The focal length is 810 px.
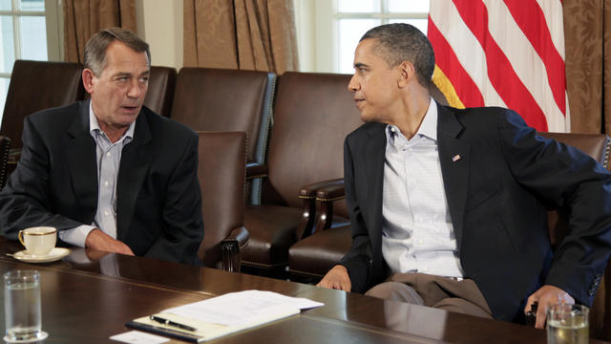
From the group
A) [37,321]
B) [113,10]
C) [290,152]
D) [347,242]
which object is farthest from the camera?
[113,10]

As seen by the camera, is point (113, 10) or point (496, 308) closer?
point (496, 308)

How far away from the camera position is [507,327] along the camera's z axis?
1.47m

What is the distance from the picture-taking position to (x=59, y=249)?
2068mm

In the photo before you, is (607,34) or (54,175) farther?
(607,34)

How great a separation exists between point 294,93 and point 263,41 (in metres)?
0.61

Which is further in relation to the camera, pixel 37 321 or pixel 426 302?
pixel 426 302

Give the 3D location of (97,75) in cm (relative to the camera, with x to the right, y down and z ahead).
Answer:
(-65, -30, 254)

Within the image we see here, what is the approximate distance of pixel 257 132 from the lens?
419cm

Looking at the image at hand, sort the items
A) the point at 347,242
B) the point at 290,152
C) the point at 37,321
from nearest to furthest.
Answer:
1. the point at 37,321
2. the point at 347,242
3. the point at 290,152

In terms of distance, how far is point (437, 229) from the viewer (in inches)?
91.2

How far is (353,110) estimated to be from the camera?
3.89 metres

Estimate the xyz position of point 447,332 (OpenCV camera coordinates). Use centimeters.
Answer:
(25, 28, 144)

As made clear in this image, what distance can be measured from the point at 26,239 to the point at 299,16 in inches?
118

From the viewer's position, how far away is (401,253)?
2371 mm

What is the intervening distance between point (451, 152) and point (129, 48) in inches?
40.6

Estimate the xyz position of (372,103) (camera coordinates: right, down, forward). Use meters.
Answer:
(0.20, -0.20, 2.39)

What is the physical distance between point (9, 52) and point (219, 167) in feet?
13.3

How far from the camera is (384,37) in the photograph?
240 centimetres

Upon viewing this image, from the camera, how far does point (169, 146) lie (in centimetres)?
255

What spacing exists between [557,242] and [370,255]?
527 mm

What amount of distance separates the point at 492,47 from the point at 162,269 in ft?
7.08

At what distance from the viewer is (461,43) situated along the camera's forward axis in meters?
3.61
